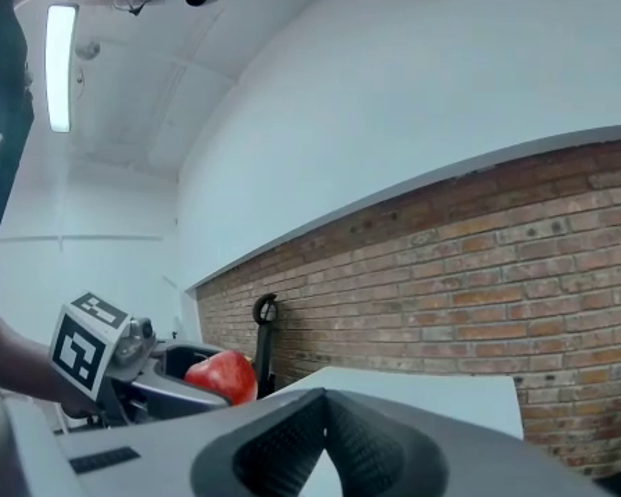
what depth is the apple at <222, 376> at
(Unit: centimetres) ~17.7 centimetres
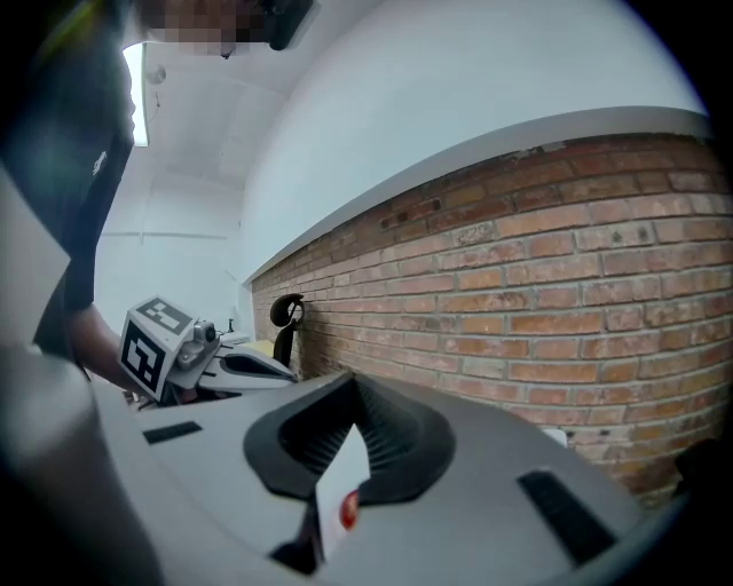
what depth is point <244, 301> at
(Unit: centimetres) ~201.6 centimetres
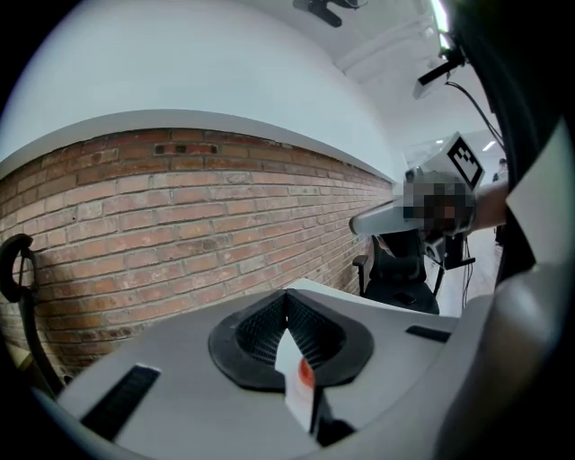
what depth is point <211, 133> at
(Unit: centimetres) ~40.6 centimetres
